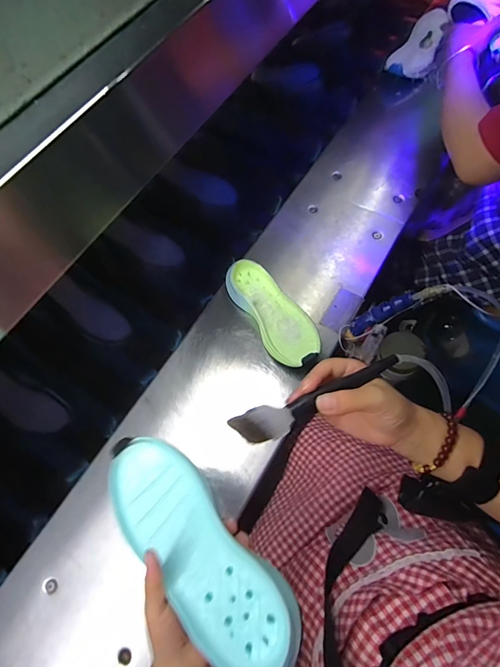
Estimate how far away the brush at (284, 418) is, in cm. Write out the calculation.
Edge pixels: (229, 426), (398, 360)
Real span parallel to the image plane ≈ 15.9 cm
Apparent span = sqrt((398 - 229)^2 + (426 - 360)^2) = 181 px
Focal length ≈ 360 px
Distance from the camera = focal length * real span / apparent span = 360 * 15.9 / 181 = 31.6 cm
